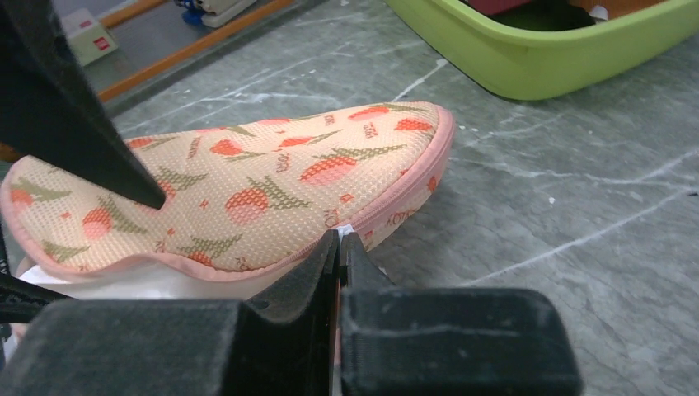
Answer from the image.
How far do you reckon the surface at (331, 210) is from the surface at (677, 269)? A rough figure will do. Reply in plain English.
The distance is about 21 cm.
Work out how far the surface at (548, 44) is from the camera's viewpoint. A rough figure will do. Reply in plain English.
23 cm or so.
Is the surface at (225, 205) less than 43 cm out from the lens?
yes
